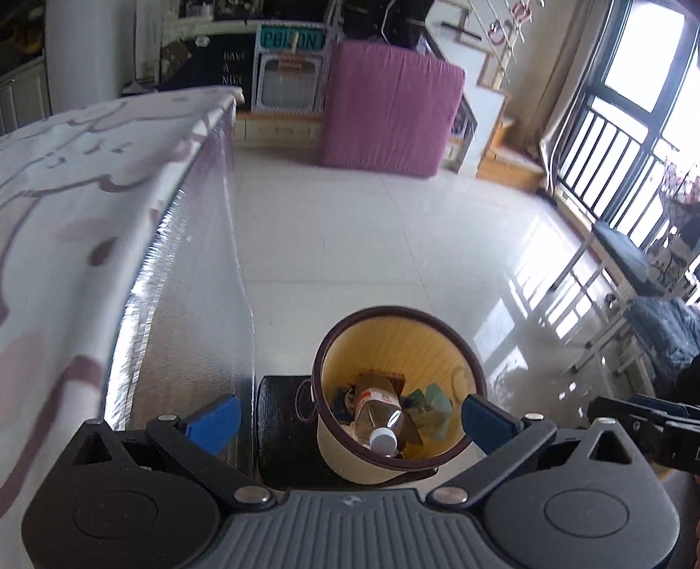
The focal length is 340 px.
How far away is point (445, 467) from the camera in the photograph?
32.53 inches

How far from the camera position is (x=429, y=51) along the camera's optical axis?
5.148 feet

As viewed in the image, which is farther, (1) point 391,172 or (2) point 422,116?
(1) point 391,172

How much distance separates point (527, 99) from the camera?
85.17 inches

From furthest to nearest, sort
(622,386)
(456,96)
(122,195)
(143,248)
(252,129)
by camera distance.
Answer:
1. (252,129)
2. (456,96)
3. (622,386)
4. (122,195)
5. (143,248)

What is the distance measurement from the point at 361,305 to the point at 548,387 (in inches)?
31.44

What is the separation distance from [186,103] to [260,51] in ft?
5.09

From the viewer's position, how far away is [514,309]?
1.35 metres

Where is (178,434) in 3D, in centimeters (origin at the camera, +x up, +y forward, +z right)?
(-4.1, 7.9, -4.9)

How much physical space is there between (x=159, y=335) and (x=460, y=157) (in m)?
2.33

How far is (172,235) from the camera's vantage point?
218 millimetres

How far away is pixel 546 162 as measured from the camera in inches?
87.37

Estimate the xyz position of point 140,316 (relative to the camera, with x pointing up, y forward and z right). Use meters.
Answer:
(-0.015, 0.161, -0.117)

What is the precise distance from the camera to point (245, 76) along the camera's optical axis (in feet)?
5.35

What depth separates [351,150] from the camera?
179.8cm

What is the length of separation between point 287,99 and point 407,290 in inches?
52.55

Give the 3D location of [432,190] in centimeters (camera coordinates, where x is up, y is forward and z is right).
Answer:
(57.7, 194.0, 49.5)

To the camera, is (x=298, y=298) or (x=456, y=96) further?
(x=456, y=96)

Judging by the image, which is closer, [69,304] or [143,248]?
[69,304]

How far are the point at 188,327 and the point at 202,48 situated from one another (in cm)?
200.2

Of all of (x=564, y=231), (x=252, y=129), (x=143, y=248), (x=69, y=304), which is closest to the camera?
(x=69, y=304)

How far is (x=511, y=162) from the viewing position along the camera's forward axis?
7.058 feet

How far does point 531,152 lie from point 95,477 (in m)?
3.01
